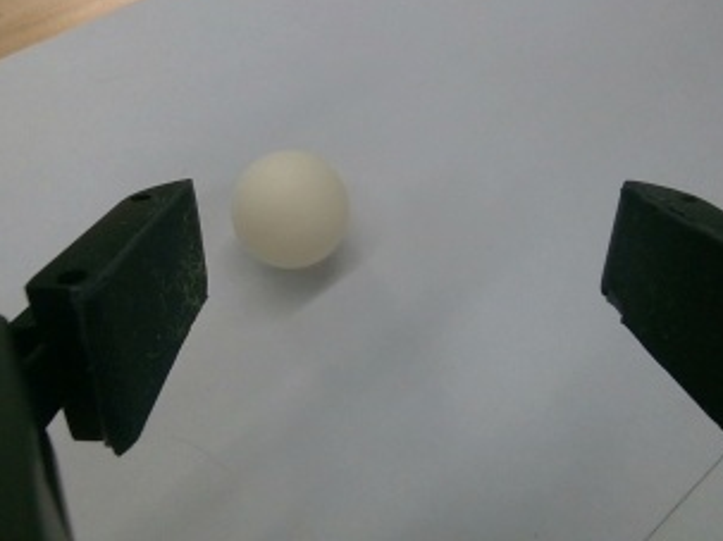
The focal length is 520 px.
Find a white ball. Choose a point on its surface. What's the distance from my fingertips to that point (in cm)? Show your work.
Where the fingertips would meet: pixel (394, 232), depth ≈ 10.8 cm
White ball: pixel (289, 201), depth ≈ 16.3 cm
Ahead = object depth − fingertip depth = 16.3 − 10.8 = 5.5 cm
Right of the fingertips ≈ -3.0 cm
Down from the fingertips ≈ -1.2 cm
Straight-line distance = √(ahead² + right² + down²) = √(5.5² + (-3.0)² + (-1.2)²) = 6.4 cm
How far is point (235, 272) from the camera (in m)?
0.186
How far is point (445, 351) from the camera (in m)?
0.176
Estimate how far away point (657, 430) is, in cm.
16.7
